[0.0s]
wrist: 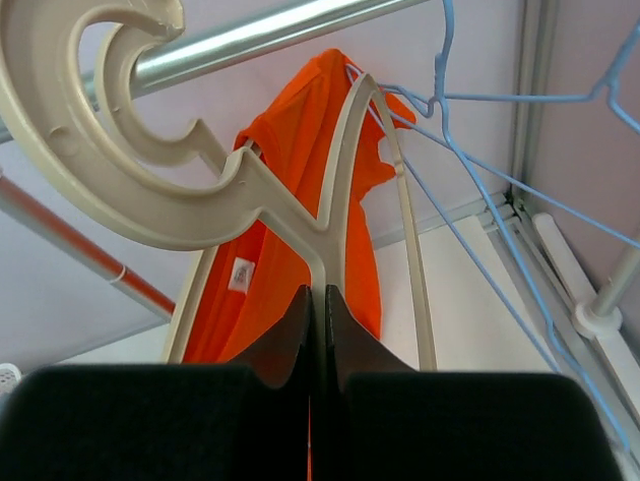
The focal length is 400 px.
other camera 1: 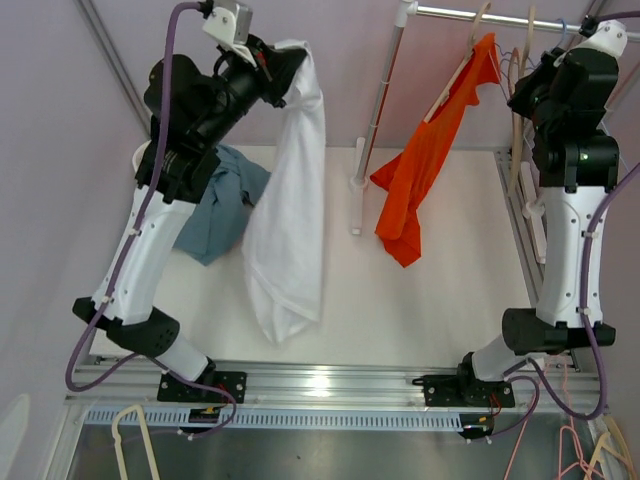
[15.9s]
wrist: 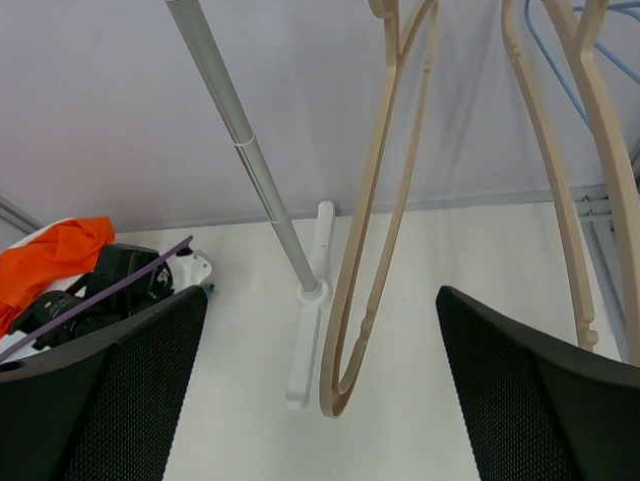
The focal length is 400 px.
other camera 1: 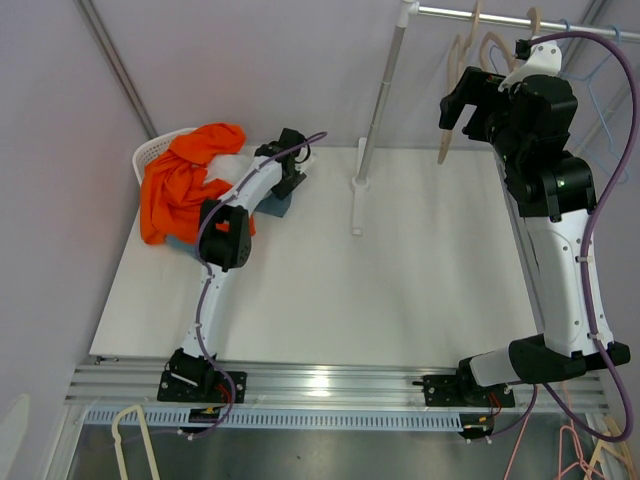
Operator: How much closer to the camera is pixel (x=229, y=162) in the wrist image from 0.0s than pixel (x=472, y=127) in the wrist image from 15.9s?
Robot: 18.3 inches
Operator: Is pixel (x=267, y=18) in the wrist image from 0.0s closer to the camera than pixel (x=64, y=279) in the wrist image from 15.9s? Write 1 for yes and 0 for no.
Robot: 1
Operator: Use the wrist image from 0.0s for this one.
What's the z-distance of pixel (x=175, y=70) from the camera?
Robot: 7.8 inches
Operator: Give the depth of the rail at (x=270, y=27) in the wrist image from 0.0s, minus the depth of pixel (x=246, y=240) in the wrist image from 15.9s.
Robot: -24.0 inches
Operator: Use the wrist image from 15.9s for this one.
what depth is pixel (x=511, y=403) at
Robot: 3.6 inches
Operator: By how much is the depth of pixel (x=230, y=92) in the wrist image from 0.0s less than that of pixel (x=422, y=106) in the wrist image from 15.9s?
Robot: 3.3 inches
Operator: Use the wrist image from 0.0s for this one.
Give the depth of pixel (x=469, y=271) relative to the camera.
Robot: 25.9 inches
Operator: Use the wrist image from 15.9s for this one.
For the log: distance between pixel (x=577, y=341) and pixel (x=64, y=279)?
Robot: 31.5 inches
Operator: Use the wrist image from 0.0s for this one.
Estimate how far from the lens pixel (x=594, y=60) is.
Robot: 16.4 inches
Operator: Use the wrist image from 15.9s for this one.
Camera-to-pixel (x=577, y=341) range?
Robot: 21.4 inches
